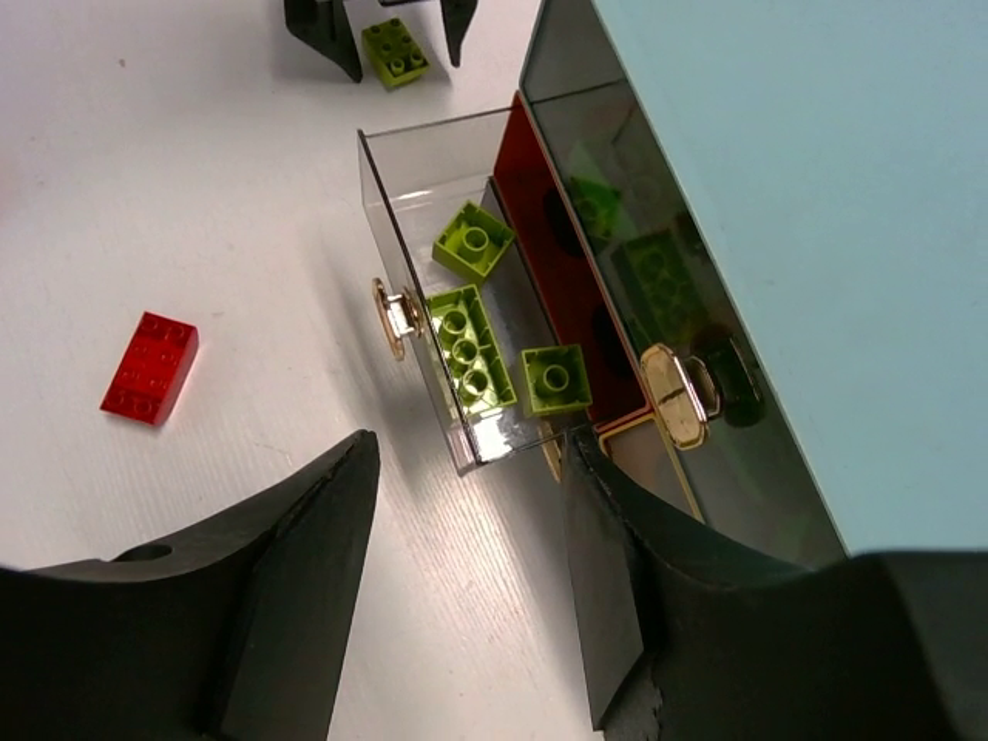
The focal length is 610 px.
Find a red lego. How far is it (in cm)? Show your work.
Location: (159, 355)
Edges: (131, 418), (176, 321)
Apparent size = sqrt((176 - 131)^2 + (418 - 321)^2) = 107 px
Physical size: about 6.2 cm
Depth = focal length * physical size / apparent size = 610 * 6.2 / 107 = 35.3 cm
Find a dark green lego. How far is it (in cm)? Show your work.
Location: (399, 62)
Edges: (372, 64), (412, 41)
Apparent size = sqrt((412 - 372)^2 + (64 - 41)^2) = 46 px
Physical size: about 3.4 cm
Depth = focal length * physical size / apparent size = 610 * 3.4 / 46 = 45.1 cm
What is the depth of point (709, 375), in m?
0.21
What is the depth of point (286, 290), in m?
0.40
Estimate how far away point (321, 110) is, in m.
0.44
